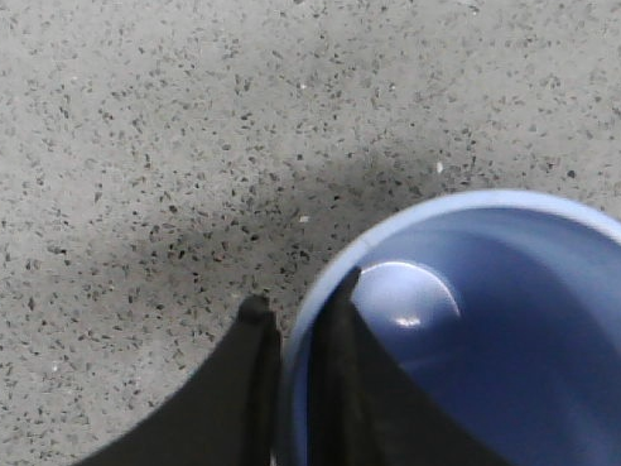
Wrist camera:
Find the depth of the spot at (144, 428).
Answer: 7.4 centimetres.
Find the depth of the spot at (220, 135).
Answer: 21.8 centimetres.
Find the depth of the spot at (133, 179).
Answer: 21.6 centimetres.
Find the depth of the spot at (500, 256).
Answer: 15.5 centimetres.
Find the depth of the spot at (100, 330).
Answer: 21.2 centimetres.
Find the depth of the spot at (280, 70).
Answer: 22.0 centimetres.
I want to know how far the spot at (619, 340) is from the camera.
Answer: 12.8 centimetres.
